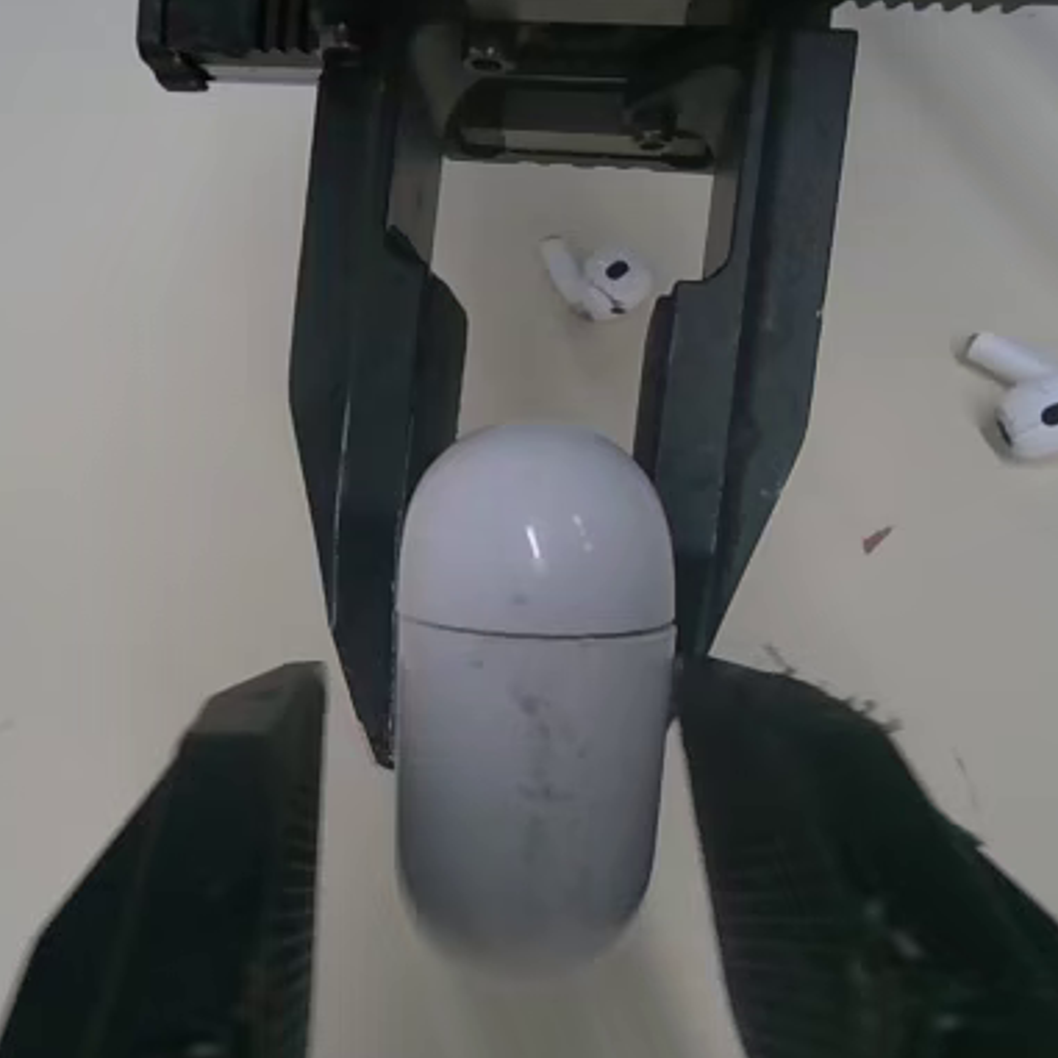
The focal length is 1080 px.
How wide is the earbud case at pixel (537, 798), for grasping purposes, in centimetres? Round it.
Close to 2 cm.
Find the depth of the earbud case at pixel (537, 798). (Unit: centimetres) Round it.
Roughly 8 cm from the viewpoint.
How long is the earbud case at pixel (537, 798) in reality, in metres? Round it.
0.04 m end to end.
